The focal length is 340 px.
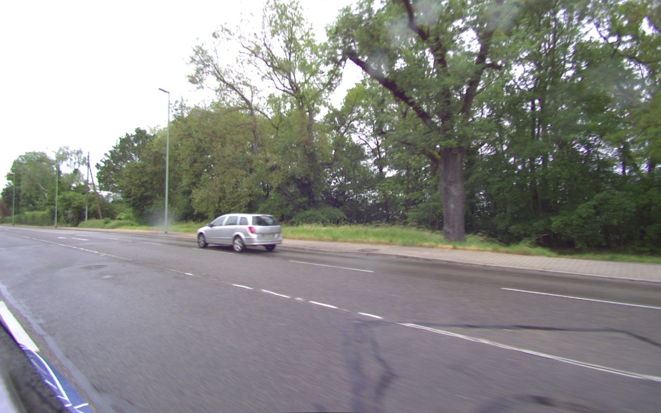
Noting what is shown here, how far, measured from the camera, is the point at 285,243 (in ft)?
41.4

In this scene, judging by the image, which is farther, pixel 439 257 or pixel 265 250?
pixel 265 250

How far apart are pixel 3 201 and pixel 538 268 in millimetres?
94657

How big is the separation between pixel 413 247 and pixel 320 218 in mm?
17864

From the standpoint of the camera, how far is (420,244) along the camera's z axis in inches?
540

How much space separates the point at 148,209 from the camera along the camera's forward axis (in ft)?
144

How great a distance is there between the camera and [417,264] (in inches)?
414

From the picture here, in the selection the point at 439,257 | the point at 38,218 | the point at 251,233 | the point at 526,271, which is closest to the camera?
the point at 526,271

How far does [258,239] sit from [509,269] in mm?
7877

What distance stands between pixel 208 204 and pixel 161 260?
1675 centimetres

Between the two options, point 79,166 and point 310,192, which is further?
point 79,166

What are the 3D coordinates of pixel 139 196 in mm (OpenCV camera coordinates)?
(-22999, -1043, 42438)

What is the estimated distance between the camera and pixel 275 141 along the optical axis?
101ft

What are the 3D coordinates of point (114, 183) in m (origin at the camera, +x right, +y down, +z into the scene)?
(-30.11, -2.97, 49.04)

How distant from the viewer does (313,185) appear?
101ft

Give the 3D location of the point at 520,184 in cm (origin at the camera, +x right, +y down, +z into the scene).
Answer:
(1458, -153, 2567)

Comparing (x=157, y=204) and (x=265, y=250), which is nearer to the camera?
(x=265, y=250)

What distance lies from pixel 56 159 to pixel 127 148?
1569 centimetres

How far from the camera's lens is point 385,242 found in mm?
14824

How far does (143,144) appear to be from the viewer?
50.8 metres

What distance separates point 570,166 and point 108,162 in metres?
55.5

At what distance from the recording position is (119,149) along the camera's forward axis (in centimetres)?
5085

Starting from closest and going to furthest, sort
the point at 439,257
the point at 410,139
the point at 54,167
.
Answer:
the point at 439,257 < the point at 410,139 < the point at 54,167
